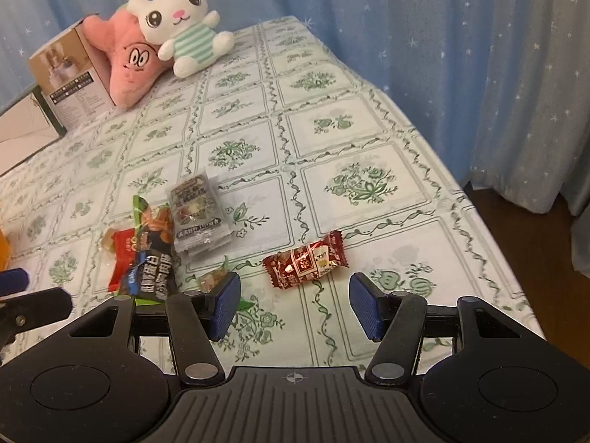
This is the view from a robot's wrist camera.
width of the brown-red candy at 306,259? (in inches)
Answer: 0.9 in, roughly.
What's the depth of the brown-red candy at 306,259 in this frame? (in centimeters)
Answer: It's about 19.2 cm away.
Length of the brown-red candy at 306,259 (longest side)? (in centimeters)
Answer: Roughly 4.9 cm at its longest.
